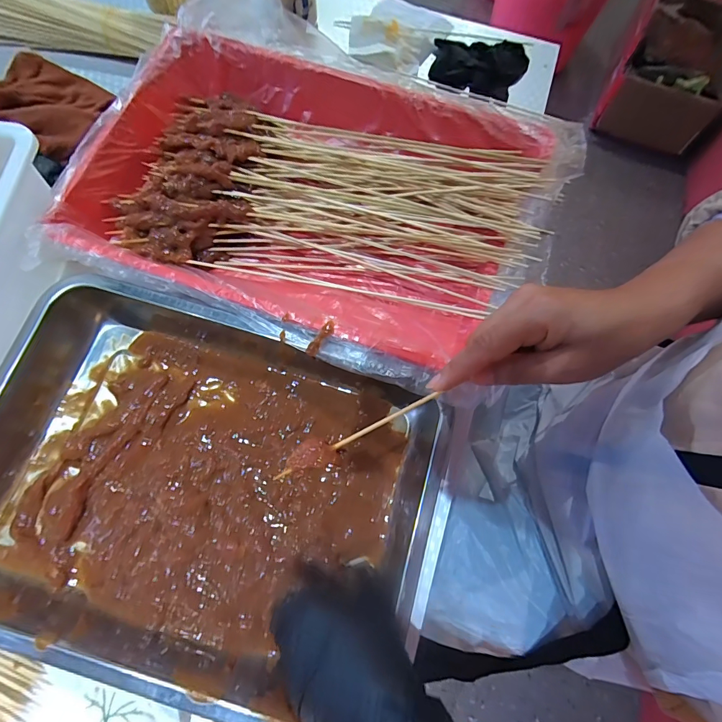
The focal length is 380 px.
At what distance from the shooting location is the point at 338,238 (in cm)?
35.6

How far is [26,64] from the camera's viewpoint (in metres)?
0.42

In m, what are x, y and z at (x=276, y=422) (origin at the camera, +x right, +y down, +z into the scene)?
(-0.073, 0.054, 0.331)

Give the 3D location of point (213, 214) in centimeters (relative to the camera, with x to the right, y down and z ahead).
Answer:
(-12.7, -12.6, 32.9)

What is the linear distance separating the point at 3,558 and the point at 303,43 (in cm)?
52.5

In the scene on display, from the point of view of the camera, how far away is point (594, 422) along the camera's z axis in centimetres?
33.3

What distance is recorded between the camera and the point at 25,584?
288mm

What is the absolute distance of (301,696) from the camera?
225 mm

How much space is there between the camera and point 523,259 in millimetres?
333

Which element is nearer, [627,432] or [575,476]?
[627,432]

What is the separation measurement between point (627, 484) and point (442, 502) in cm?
13.6

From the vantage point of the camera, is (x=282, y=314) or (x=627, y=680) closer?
(x=282, y=314)

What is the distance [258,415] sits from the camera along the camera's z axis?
0.34 metres

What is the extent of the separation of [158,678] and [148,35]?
60.6 centimetres

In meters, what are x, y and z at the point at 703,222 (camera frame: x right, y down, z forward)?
(0.256, -0.104, 0.287)

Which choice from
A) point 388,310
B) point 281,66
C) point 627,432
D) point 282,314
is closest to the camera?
point 627,432

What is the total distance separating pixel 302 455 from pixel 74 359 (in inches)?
9.56

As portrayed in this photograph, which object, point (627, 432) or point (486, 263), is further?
point (486, 263)

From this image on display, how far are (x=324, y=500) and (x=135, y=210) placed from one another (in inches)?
12.03

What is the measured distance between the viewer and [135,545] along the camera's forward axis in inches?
11.69

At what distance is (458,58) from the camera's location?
0.44 meters

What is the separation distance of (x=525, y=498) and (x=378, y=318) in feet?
0.80

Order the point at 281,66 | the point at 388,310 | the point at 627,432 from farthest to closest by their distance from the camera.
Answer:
the point at 281,66 > the point at 388,310 > the point at 627,432
